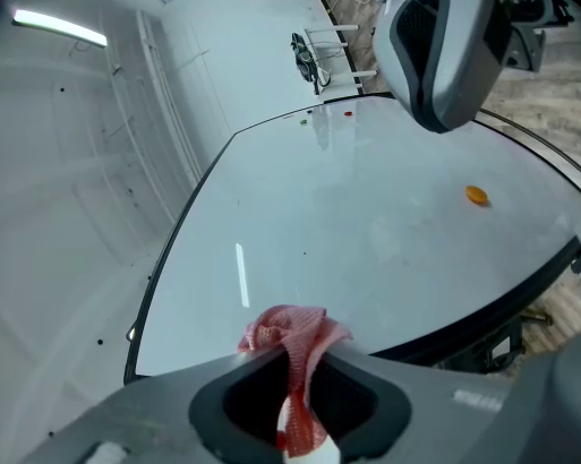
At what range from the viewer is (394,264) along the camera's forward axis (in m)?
0.130

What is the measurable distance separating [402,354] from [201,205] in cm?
39.2

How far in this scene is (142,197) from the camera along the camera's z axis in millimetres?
2197

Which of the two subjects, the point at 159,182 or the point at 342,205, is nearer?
the point at 342,205

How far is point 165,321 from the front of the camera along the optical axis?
0.153m

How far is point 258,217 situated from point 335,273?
0.450 feet

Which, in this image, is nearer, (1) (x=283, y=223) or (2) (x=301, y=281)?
(2) (x=301, y=281)

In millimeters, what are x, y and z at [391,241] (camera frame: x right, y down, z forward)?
(94, 7, 146)

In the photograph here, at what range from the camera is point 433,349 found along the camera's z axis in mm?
75

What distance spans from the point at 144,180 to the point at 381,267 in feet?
11.199

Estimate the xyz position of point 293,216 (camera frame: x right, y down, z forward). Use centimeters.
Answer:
(0.4, -1.9, 21.4)

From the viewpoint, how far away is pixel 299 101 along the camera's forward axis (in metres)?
2.291

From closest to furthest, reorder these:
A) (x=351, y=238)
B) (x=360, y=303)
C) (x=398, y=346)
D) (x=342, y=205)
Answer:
(x=398, y=346) < (x=360, y=303) < (x=351, y=238) < (x=342, y=205)

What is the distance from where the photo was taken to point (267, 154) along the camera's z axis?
17.22 inches

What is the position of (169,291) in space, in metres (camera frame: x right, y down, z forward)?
(-0.160, 0.073, 0.187)

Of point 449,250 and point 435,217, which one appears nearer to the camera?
point 449,250

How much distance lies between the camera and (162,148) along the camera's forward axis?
90.89 inches

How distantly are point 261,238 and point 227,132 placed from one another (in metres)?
2.912

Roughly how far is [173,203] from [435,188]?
3.054m

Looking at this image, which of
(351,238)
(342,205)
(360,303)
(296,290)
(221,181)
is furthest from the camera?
(221,181)

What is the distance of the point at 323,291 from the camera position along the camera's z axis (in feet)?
0.433

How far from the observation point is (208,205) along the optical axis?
324 mm

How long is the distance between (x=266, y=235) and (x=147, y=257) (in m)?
2.676
